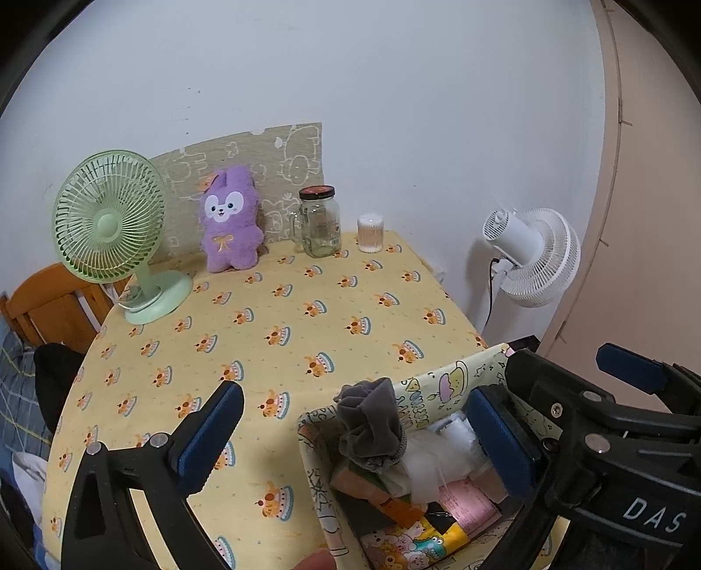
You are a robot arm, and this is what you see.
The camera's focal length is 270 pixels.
The camera is separated from the purple plush rabbit at 230,222 by 47.7 cm.
The camera is separated from the cotton-swab pot at 370,233 by 54.3 cm.
The camera is separated from point 290,504 by 19.6 cm.
The camera is separated from point 553,227 by 53.8 cm.
The camera is separated from point 331,111 by 47.2 cm.
The camera is separated from the grey rolled cloth at 370,423 by 13.6 cm.
In camera coordinates, point 433,266 has a depth of 77.5 cm.
The distance separating the purple plush rabbit at 230,222 and the cotton-swab pot at 370,233 is roughly 28.8 cm.
